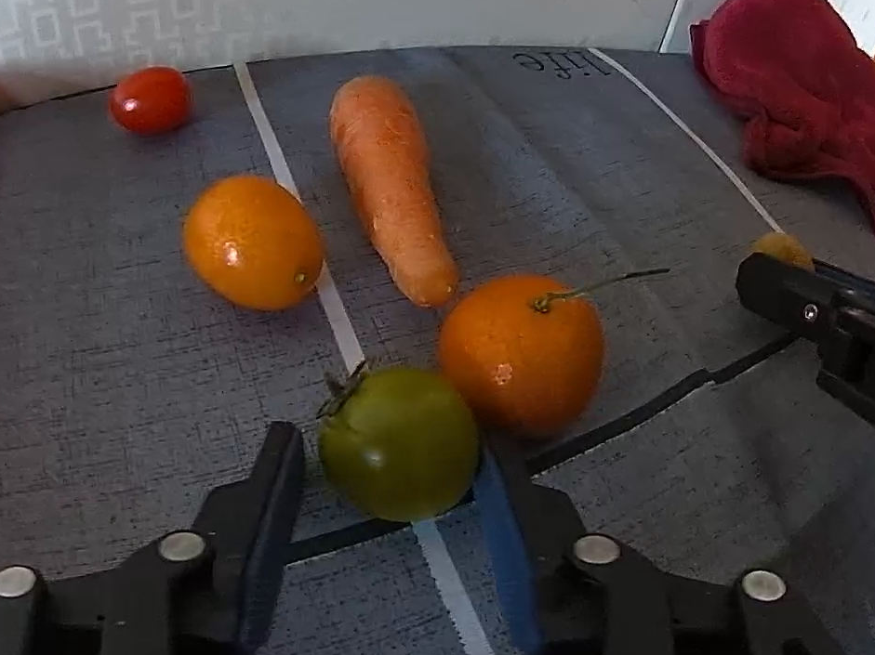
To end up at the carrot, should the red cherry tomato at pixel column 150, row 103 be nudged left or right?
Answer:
right
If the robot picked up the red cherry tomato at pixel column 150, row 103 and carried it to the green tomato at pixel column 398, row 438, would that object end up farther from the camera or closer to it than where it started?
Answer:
closer
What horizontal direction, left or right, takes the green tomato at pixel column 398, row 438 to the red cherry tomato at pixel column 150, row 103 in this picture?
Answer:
left
